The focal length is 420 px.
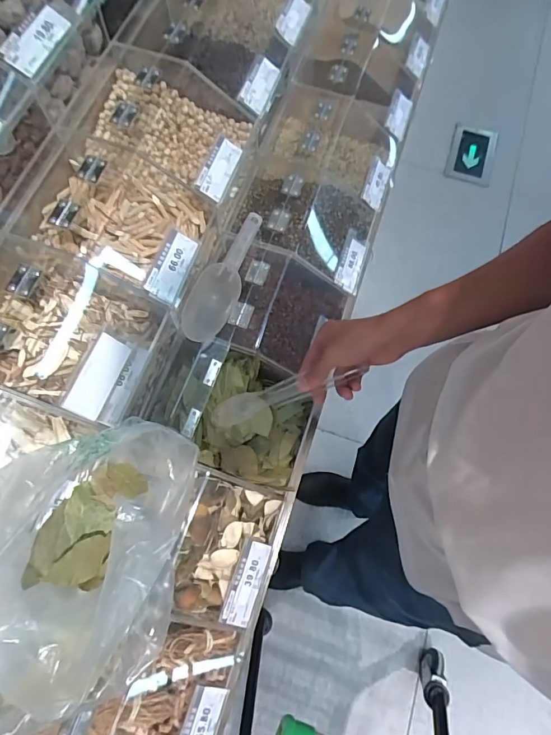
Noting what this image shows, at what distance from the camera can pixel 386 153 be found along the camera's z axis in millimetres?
787

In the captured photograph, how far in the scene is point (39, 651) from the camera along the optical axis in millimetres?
316

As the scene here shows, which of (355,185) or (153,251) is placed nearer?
(153,251)

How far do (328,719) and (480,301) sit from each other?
4.164 ft

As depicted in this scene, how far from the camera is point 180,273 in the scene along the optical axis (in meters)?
0.544

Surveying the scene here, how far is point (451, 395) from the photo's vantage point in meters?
0.399

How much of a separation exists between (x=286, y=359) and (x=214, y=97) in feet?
1.317

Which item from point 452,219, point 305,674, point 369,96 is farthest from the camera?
point 452,219

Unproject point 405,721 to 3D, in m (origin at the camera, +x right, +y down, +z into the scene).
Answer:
(0.367, 0.999, 1.192)

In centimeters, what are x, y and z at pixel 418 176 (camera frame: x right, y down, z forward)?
(57.1, -76.1, 168.8)

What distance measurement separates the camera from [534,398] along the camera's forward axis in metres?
0.296

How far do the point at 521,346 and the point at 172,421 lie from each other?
43.5 cm

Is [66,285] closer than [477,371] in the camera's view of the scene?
No

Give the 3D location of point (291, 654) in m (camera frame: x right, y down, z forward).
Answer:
(0.046, 0.821, 1.212)

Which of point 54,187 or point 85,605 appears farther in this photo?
point 54,187

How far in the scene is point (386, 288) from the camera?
173.8 centimetres

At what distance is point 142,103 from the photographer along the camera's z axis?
60.9 centimetres

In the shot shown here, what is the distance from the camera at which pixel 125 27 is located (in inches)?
23.38

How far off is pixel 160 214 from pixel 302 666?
1255 mm

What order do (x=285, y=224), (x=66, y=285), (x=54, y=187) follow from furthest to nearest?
1. (x=285, y=224)
2. (x=54, y=187)
3. (x=66, y=285)

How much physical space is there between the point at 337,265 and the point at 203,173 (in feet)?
0.806

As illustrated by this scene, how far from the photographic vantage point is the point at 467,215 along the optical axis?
1.829 metres

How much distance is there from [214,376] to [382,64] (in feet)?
2.216
